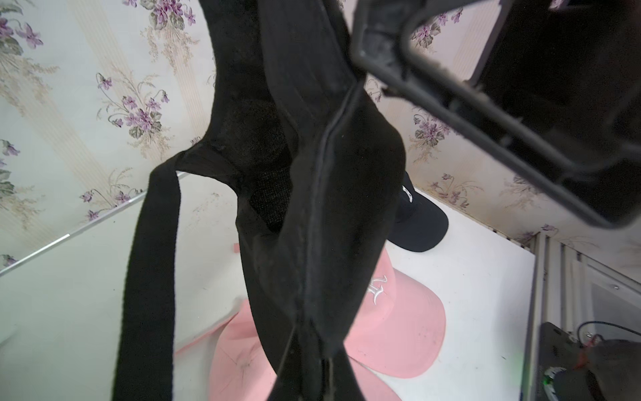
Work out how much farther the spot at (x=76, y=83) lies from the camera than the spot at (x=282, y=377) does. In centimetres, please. 29.8 centimeters
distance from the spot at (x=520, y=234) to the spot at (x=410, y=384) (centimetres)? 46.6 centimeters
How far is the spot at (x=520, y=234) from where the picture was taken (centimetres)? 55.0 centimeters
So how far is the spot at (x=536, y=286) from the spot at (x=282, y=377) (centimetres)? 58.2 centimeters
